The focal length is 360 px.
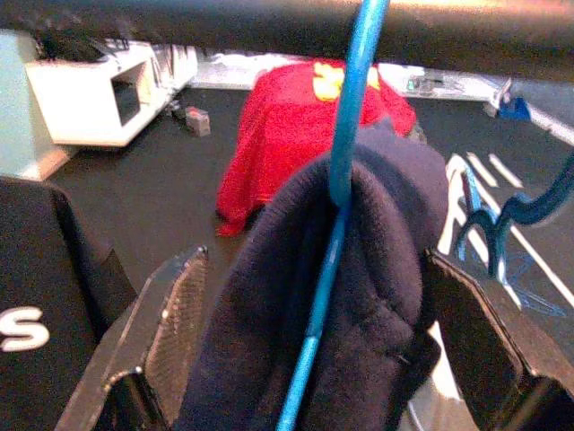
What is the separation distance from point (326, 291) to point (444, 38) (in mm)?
69

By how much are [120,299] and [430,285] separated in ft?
0.891

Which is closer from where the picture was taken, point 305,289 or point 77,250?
point 305,289

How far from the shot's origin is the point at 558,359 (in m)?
0.066

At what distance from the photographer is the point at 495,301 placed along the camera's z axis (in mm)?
78

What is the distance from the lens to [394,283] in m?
0.094

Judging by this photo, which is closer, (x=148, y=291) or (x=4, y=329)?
(x=148, y=291)

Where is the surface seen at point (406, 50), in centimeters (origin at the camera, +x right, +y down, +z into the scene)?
(2.9, -3.8, 8.6)

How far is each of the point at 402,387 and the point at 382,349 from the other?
16 millimetres

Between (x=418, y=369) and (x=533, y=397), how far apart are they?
3.7 centimetres

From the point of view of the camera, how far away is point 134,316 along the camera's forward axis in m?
0.075

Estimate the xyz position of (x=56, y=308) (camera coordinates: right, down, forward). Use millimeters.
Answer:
(-161, 69, 250)

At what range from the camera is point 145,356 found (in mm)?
67

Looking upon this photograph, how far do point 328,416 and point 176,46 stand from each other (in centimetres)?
10.7

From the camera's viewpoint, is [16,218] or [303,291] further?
[16,218]

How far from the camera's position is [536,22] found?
0.268 ft

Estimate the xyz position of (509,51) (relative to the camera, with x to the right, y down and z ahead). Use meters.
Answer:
(0.053, -0.038, 0.086)

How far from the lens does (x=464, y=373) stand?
0.083 m

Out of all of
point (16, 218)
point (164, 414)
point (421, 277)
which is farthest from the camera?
point (16, 218)

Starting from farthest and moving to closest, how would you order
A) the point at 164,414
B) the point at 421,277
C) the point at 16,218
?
1. the point at 16,218
2. the point at 421,277
3. the point at 164,414

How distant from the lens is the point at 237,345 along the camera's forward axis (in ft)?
0.365

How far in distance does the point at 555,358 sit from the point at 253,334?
7.5 centimetres

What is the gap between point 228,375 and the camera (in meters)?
0.112
